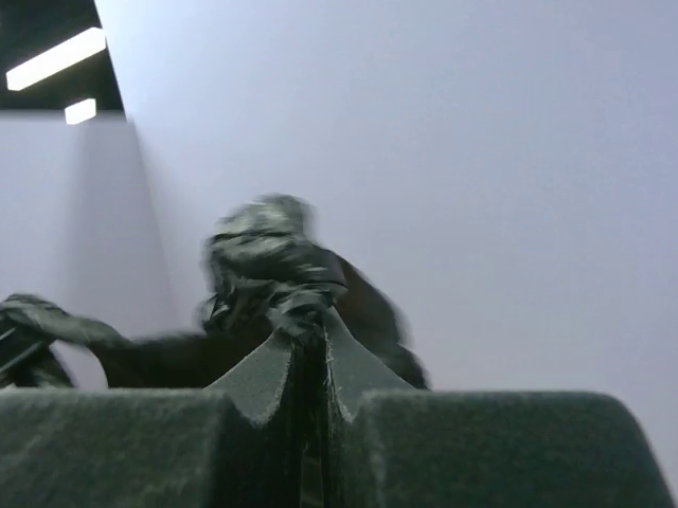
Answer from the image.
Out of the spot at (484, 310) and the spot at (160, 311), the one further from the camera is the spot at (160, 311).
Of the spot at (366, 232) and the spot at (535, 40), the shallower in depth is the spot at (535, 40).
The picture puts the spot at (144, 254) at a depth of 38.9 in.
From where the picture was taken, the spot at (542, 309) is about 26.0 in away.
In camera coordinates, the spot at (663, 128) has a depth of 21.4 in.
